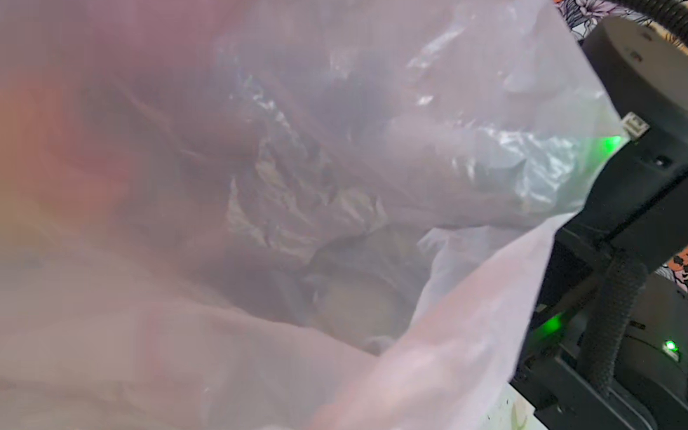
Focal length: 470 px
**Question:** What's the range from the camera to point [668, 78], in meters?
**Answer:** approximately 0.141 m

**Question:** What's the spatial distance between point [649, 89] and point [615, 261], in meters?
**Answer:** approximately 0.061 m

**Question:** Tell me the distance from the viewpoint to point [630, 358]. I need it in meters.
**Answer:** approximately 0.183 m

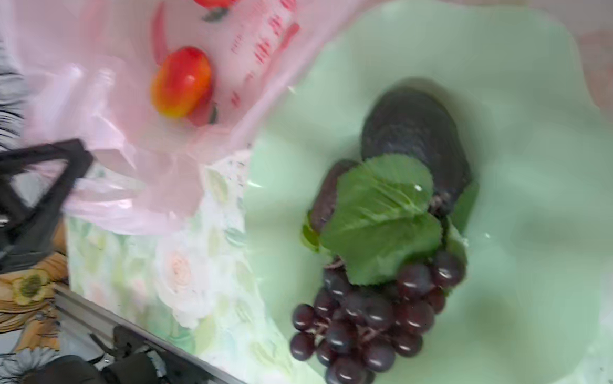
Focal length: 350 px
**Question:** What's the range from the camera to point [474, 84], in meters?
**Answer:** approximately 0.218 m

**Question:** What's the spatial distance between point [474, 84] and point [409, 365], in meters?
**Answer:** approximately 0.168 m

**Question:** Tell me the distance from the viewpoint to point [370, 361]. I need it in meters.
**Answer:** approximately 0.192 m

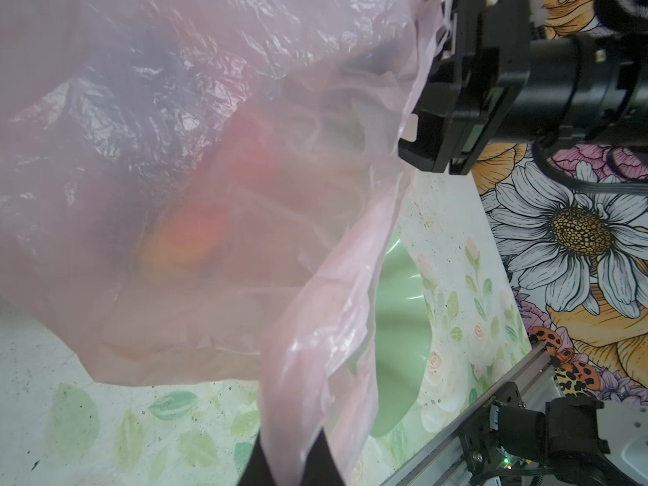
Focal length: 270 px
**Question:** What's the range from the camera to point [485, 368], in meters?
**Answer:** approximately 0.528 m

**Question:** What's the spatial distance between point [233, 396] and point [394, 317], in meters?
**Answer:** approximately 0.208 m

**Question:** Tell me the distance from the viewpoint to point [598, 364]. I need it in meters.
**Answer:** approximately 0.652 m

